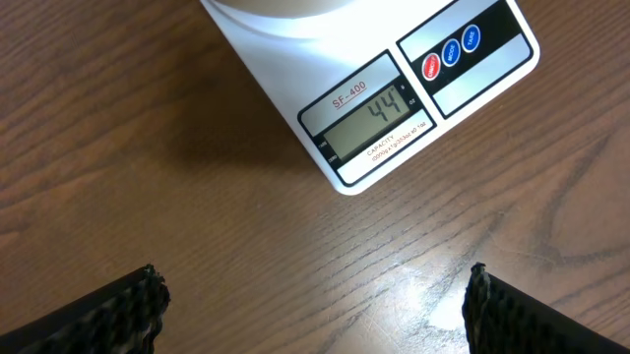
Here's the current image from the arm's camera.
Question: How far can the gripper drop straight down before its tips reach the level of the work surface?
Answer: 120 mm

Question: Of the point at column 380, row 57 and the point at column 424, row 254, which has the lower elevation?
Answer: The point at column 424, row 254

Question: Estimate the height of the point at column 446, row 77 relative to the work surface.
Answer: 18 mm

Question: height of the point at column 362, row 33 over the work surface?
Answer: 24 mm

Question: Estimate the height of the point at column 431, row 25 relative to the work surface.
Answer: 22 mm

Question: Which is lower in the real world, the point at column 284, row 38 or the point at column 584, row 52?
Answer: The point at column 584, row 52

